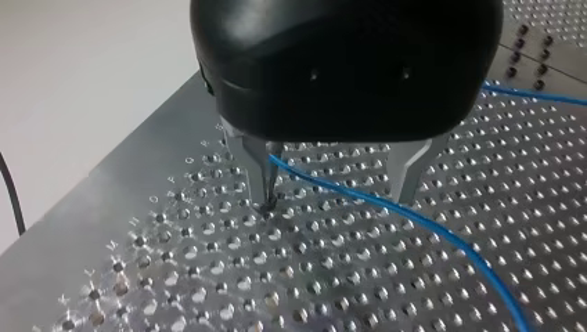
> Quick one: depth of point (39, 262)? Round it. Say it as you would aloud.
Ten inches.
> Determine whether point (249, 269) is located at a distance greater than 20 inches from the camera. Reply YES or NO.
NO.
> How far into the scene is point (269, 248), counting from the camera? Round it. Say it as you would aloud.
Eleven inches.
